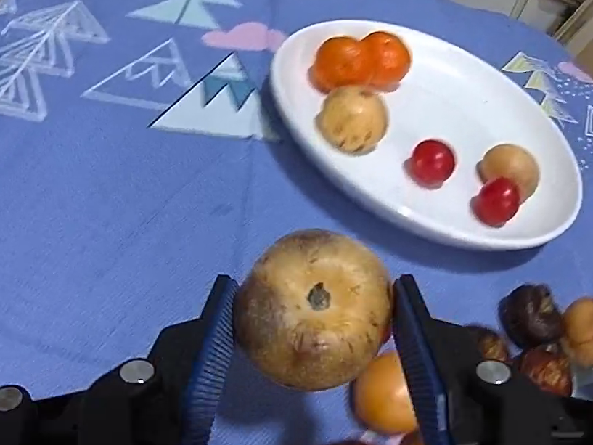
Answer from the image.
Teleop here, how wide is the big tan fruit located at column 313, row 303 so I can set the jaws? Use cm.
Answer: roughly 4 cm
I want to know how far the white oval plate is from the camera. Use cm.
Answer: roughly 40 cm
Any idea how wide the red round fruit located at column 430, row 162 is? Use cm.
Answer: roughly 3 cm
